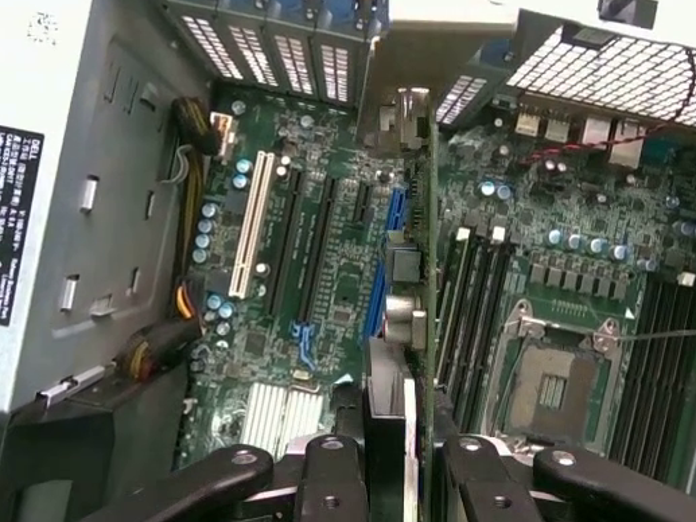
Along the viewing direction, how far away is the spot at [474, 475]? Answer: 99 mm, roughly.
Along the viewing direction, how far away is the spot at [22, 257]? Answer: 176 mm, roughly.
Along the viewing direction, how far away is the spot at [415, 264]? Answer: 133 mm, roughly.
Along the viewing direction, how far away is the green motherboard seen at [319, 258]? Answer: 313 mm, roughly.
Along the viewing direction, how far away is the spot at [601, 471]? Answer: 99 mm, roughly.
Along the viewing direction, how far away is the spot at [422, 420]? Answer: 126 mm, roughly.
